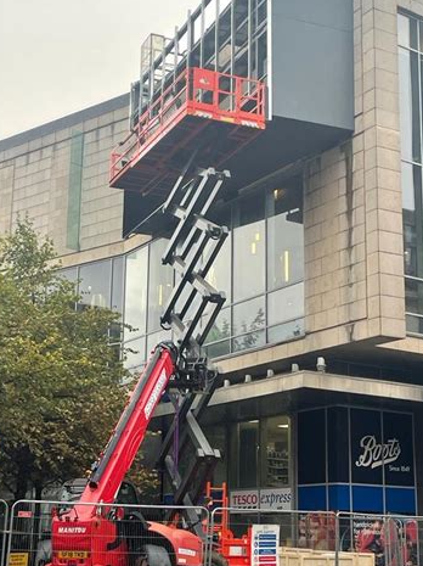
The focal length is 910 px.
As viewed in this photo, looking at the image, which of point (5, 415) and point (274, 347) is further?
point (274, 347)

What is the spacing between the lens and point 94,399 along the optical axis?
2436cm

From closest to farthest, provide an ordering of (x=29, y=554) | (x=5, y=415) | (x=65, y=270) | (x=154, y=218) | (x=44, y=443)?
(x=29, y=554), (x=5, y=415), (x=44, y=443), (x=154, y=218), (x=65, y=270)

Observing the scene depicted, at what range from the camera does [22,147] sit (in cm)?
4262

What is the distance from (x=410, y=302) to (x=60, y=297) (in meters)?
10.1

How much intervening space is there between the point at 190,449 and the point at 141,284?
15.4 metres

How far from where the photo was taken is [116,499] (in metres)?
16.1

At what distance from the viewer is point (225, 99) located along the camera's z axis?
86.5 feet

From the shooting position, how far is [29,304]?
2406cm

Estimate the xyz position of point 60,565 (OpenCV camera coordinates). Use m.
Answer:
(-2.41, 4.50, 14.51)

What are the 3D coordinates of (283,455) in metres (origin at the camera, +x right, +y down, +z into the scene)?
(2.15, 5.14, 26.92)

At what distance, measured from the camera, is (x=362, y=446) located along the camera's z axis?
84.7ft

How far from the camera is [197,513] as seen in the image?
1693 cm

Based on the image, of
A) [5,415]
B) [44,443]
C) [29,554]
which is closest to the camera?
[29,554]

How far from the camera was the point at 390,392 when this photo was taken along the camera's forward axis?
24.6 meters

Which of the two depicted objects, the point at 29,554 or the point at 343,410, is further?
the point at 343,410

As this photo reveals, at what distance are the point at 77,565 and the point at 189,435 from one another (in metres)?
4.59

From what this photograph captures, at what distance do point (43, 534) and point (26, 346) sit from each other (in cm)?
634

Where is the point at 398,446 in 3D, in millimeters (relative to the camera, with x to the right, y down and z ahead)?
(5527, 4825, 26712)

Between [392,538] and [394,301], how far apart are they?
6.47m

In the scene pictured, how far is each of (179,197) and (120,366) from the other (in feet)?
20.0

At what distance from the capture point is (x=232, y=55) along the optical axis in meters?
25.5

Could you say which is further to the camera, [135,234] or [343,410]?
[135,234]
